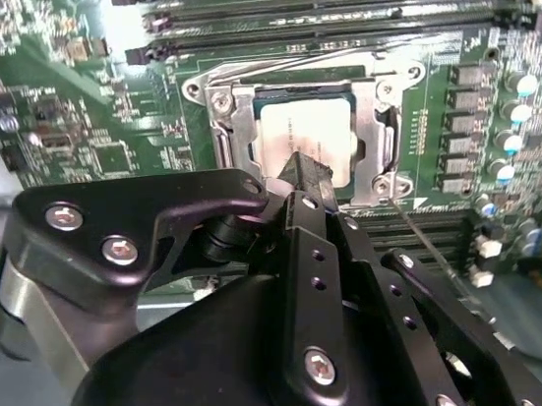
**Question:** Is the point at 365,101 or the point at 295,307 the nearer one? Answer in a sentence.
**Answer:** Weighing the point at 365,101 against the point at 295,307 for camera distance, the nearer is the point at 295,307.

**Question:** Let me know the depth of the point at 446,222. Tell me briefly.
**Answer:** The point at 446,222 is at a depth of 20.1 centimetres.

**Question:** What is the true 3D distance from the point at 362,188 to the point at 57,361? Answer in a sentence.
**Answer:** The estimated distance from the point at 57,361 to the point at 362,188 is 14.6 centimetres.

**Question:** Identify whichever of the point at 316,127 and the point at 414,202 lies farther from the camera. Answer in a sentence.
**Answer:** Comparing how far the point at 316,127 and the point at 414,202 are from the camera, the farther is the point at 414,202.

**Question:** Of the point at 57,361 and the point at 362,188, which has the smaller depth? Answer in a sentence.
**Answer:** Of the point at 57,361 and the point at 362,188, the camera is closer to the point at 57,361.

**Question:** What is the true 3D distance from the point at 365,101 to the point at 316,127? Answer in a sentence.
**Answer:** A straight line from the point at 365,101 to the point at 316,127 would be 2.3 centimetres long.

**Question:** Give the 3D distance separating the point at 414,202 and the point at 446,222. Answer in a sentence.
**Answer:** The 3D distance between the point at 414,202 and the point at 446,222 comes to 2.1 centimetres.

